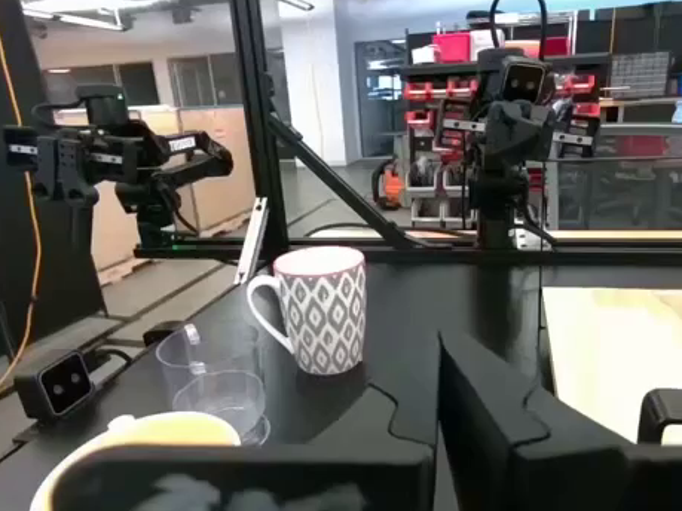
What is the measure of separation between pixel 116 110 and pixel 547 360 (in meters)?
0.746

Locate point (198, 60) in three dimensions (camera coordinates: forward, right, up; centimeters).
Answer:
(416.8, -118.2, 163.5)

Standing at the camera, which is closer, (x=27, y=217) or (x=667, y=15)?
(x=27, y=217)

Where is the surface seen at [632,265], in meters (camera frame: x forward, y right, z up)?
(0.642, 0.412, -0.013)

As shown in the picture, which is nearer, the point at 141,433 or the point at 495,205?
the point at 141,433

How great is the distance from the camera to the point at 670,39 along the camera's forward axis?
345.4cm

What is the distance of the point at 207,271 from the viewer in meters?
3.621

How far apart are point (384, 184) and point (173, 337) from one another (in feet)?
13.814

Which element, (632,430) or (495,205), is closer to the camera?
(632,430)

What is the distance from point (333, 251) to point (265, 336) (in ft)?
0.485

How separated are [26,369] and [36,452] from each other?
0.073 metres

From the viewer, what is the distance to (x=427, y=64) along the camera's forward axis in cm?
214.4

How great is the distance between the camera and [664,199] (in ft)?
3.808

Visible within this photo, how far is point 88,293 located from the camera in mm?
2961

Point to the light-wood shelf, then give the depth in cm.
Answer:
[654, 342], 36.7 cm

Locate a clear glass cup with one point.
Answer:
(216, 382)

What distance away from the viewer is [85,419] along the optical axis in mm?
432

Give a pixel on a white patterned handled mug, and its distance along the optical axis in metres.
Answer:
(315, 308), 0.425 metres

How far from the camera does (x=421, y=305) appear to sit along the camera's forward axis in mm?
593

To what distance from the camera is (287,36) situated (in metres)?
4.917
